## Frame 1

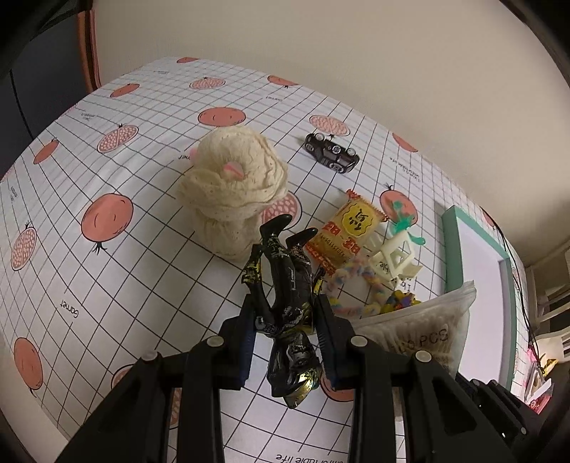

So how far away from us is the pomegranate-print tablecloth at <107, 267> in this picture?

15.6 centimetres

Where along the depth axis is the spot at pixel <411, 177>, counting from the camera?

31.7 centimetres

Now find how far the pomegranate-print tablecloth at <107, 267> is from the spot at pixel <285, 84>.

45.0 centimetres

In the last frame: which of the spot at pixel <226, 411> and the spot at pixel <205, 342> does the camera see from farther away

the spot at pixel <226, 411>

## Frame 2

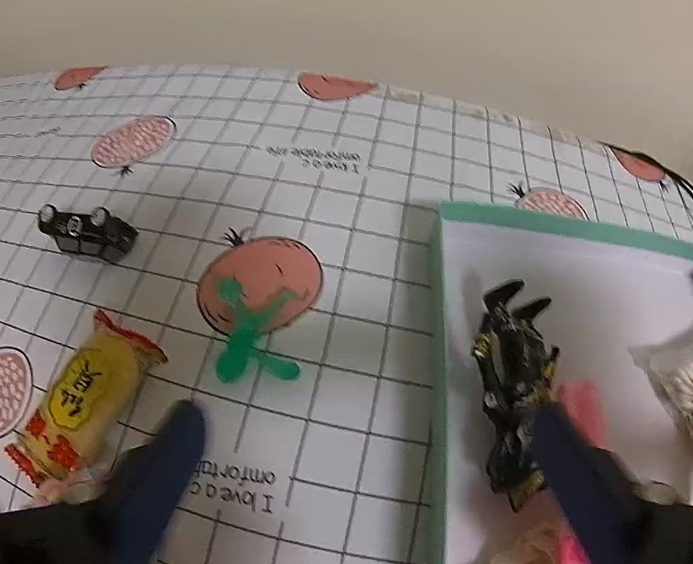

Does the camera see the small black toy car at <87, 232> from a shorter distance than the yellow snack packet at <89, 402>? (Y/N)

N

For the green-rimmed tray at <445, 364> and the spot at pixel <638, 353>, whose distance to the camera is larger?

the spot at pixel <638, 353>

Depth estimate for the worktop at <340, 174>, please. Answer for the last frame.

28.0 centimetres

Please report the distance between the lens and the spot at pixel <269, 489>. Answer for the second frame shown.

17.3 centimetres

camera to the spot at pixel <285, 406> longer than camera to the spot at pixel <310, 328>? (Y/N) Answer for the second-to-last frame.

Y

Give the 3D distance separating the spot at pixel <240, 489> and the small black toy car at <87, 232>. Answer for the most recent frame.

16.4 centimetres

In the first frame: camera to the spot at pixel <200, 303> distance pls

16.7 centimetres

